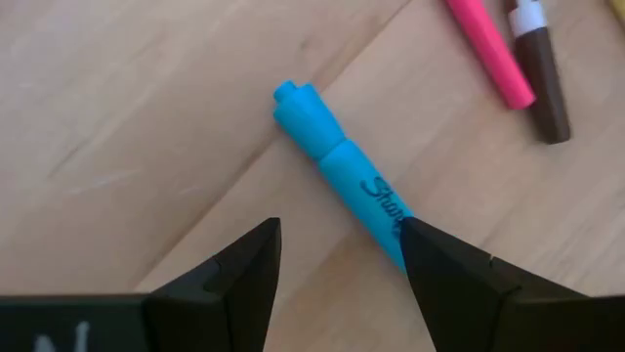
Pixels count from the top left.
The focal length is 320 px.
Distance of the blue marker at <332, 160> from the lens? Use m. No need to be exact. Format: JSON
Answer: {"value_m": 0.11}
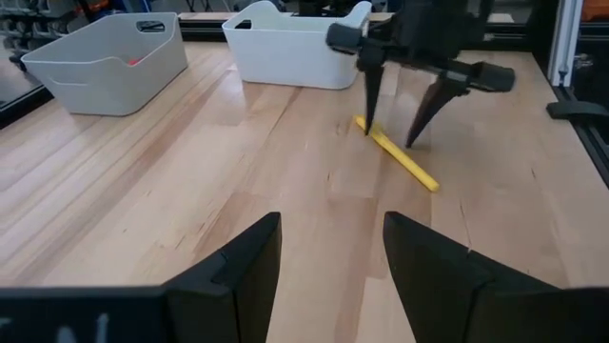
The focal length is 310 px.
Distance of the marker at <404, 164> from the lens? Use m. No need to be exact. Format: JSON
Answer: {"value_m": 0.31}
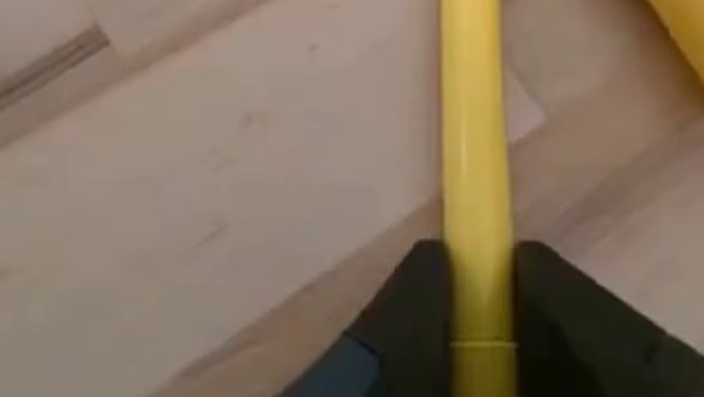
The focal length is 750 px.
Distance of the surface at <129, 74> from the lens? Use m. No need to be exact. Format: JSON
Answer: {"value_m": 0.12}
